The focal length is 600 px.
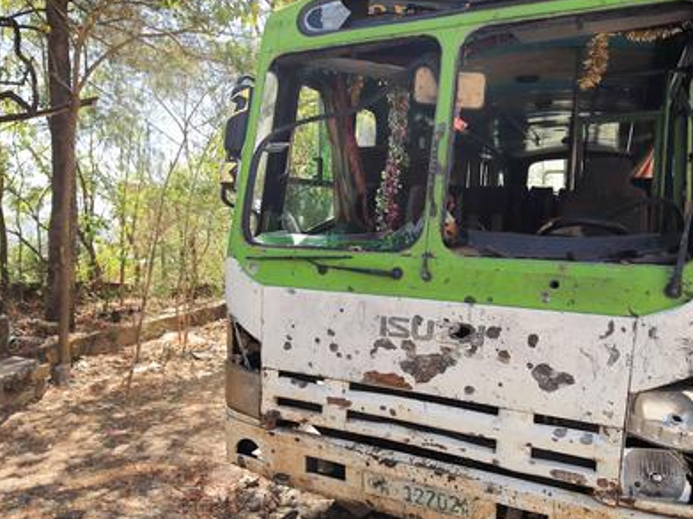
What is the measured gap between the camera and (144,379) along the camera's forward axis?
20.5 ft

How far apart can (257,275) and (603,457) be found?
1.61 metres

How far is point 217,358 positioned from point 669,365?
5.89m

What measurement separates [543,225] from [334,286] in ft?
3.65

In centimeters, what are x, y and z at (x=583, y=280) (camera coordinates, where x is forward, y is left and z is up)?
(220, -87, -8)

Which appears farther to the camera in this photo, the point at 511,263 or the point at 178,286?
the point at 178,286

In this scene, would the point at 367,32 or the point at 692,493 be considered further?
the point at 367,32

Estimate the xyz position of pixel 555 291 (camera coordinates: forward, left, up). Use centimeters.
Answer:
(223, -78, -12)

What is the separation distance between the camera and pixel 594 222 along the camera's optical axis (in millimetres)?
2686

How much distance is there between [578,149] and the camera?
3706 mm

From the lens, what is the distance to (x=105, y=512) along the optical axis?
3.56 metres

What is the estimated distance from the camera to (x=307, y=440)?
2.68m

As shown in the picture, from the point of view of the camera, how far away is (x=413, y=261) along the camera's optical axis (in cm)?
249

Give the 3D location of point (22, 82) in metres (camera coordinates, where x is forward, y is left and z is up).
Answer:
(5.18, 2.80, 1.53)

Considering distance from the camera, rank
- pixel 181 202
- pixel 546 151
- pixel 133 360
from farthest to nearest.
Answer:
pixel 181 202 → pixel 133 360 → pixel 546 151

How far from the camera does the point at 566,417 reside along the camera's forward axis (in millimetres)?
2208

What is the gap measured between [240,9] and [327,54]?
3327 millimetres

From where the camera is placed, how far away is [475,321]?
2350mm

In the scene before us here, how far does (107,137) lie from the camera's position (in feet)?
26.7

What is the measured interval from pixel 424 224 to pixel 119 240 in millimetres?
6727

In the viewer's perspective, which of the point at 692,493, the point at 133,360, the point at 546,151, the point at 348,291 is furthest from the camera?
the point at 133,360

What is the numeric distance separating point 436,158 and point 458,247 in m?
0.38

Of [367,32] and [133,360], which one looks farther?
[133,360]
